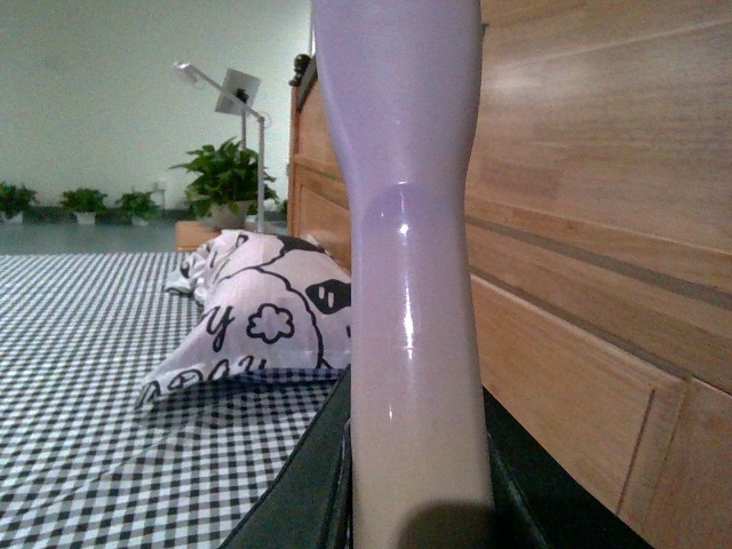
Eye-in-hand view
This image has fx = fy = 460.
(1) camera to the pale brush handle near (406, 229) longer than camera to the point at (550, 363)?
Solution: no
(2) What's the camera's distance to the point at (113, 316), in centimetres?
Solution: 100.3 centimetres
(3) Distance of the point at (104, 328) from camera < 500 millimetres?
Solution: no
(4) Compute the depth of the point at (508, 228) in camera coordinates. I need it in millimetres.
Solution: 527 millimetres
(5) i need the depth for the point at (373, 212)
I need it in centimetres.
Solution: 9.1 centimetres
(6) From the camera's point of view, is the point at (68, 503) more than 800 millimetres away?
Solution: no
